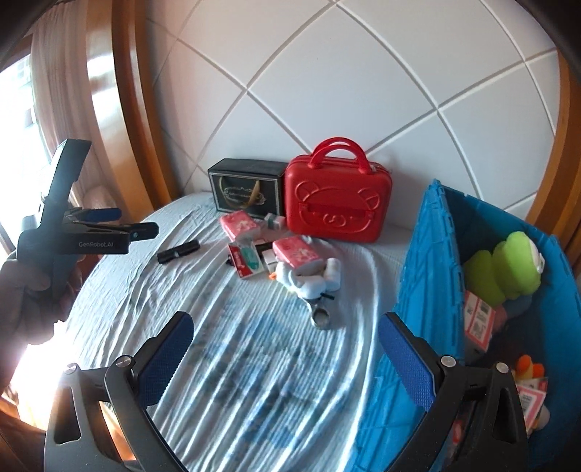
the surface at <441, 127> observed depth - 0.49 m
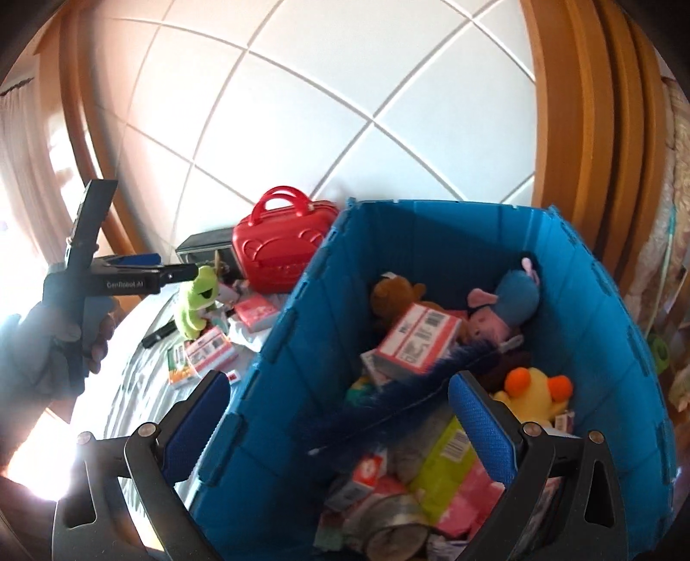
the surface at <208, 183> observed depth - 0.78 m
